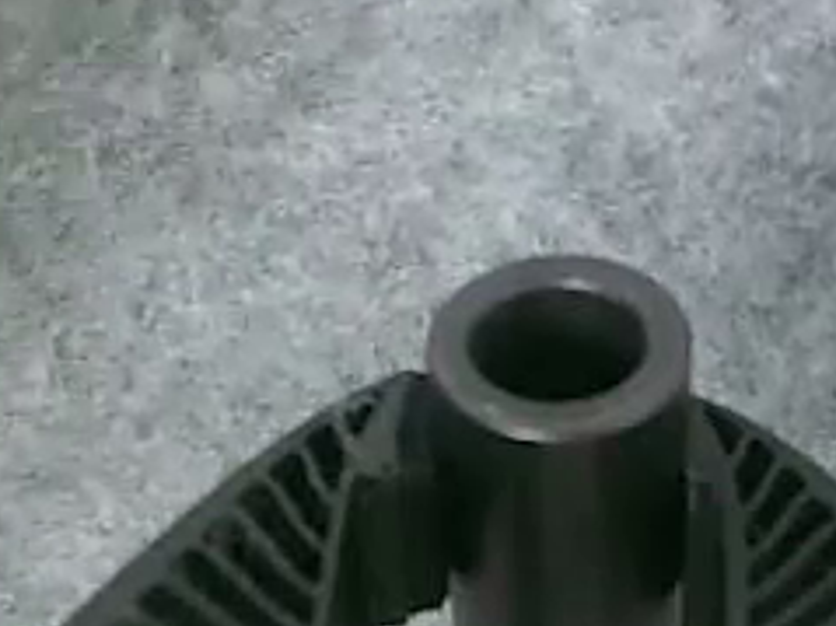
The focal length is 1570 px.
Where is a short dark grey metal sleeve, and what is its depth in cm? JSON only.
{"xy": [561, 351], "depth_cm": 12.6}
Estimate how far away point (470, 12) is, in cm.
24.2
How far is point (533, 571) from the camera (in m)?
0.118
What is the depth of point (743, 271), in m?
0.227
